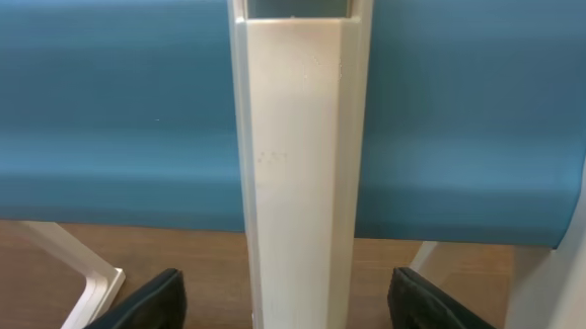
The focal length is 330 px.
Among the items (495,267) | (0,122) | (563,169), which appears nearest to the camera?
(563,169)

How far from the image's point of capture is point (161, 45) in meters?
0.087

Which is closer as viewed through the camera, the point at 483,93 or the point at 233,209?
the point at 483,93

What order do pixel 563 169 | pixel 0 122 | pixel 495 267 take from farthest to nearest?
pixel 495 267 → pixel 0 122 → pixel 563 169

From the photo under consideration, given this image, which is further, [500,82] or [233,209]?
[233,209]

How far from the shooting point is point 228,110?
9.5cm

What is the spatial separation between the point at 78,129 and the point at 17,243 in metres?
0.399

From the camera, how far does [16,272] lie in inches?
13.83

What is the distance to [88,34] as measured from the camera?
0.296 ft

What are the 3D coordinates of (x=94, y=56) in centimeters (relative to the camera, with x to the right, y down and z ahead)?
(-5.6, -3.0, 9.2)

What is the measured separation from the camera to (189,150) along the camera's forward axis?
0.101 metres

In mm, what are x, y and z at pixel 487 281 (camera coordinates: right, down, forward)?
(187, 114, 320)

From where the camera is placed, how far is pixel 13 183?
111mm

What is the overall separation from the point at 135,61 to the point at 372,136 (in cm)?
6.8

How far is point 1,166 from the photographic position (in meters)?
0.109

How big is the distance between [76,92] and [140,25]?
30 millimetres

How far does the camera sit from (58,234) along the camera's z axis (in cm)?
25.2

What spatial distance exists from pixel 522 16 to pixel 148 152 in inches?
4.13

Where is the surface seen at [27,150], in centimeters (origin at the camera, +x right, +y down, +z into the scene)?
(-8.7, -0.5, 10.7)

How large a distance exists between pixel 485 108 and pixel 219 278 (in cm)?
30.9

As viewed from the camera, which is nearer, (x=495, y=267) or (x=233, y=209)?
(x=233, y=209)

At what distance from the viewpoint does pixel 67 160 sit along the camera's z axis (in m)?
0.106
